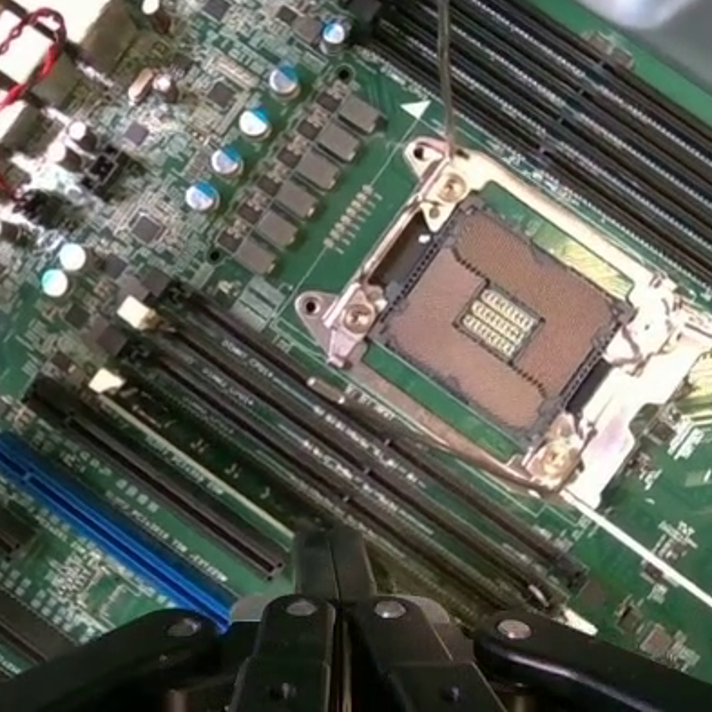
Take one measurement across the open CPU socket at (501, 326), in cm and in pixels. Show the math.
True size ≈ 7.8 cm
Edges: (425, 434), (580, 217)
Size in the image = √((580 - 425)² + (434 - 217)²) = 267 px
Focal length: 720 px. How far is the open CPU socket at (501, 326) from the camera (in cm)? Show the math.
Distance from the camera = focal length × true size / size in the image = 720 × 7.8 / 267 = 21.0 cm
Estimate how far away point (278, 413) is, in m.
0.207
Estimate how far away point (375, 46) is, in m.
0.207
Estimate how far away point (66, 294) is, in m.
0.210
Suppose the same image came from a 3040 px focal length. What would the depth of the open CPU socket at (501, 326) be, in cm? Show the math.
Distance from the camera = focal length × true size / size in the image = 3040 × 7.8 / 267 = 88.8 cm
